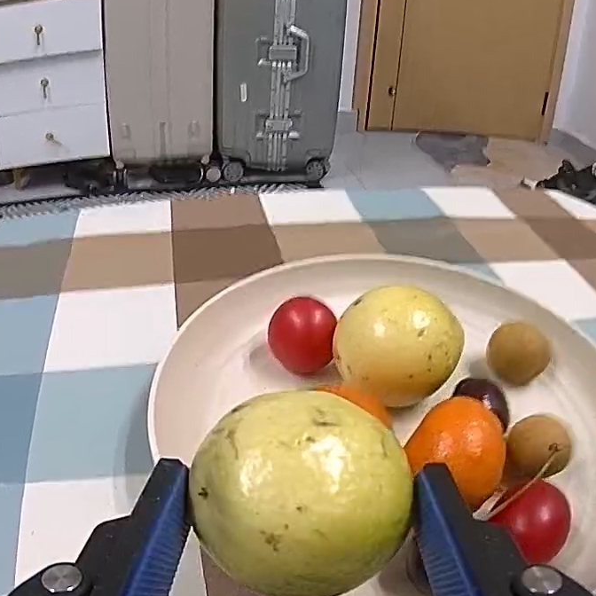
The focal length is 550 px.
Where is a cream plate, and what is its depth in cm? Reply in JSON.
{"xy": [220, 362], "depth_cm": 26.4}
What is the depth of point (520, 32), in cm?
206.9
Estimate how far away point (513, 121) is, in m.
2.360
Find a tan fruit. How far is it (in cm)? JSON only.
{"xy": [516, 354], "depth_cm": 25.2}
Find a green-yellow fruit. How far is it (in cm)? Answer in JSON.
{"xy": [299, 486], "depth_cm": 10.2}
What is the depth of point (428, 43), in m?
2.068
